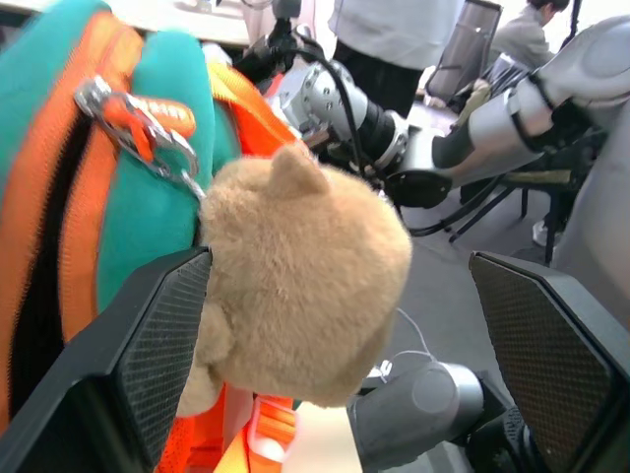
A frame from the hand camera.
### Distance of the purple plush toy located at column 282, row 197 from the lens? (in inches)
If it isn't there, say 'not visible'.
not visible

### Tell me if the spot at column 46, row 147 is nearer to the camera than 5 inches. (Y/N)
Y

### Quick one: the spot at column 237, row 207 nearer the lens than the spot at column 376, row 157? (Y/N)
Y

